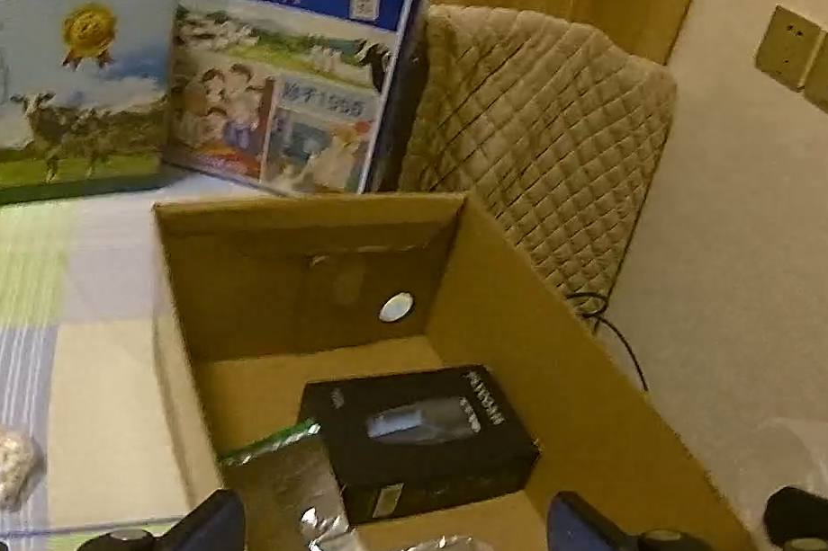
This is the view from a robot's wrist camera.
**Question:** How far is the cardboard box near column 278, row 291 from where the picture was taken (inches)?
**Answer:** Roughly 17.1 inches.

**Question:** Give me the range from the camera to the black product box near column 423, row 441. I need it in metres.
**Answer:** About 0.383 metres from the camera.

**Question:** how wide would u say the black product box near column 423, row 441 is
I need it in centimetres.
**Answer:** 8.5 centimetres, roughly.

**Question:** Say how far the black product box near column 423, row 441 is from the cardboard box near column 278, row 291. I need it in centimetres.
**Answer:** My estimate is 13.9 centimetres.

